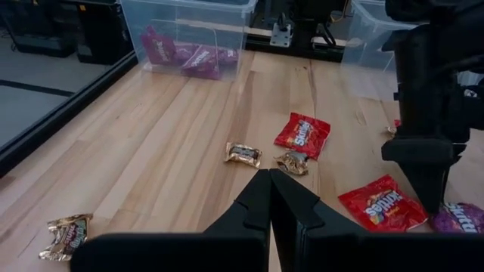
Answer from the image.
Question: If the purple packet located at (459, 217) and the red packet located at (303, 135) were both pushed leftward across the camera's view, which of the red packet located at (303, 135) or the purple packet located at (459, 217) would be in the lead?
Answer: the red packet

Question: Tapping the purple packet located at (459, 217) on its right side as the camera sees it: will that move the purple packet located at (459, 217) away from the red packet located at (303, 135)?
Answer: no

